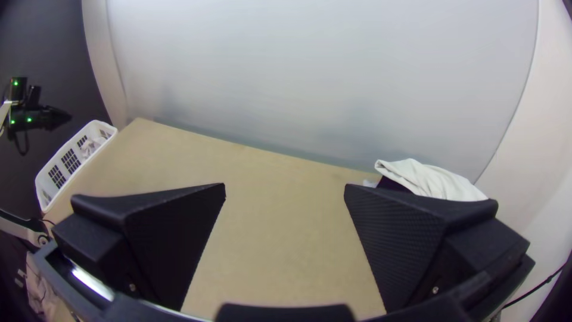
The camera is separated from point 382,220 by 7.1 cm.
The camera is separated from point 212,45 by 61.0 cm.
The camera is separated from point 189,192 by 7.3 cm.
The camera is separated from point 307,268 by 34.2 cm.
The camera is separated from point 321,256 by 36.2 cm.
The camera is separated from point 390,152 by 62.0 cm.
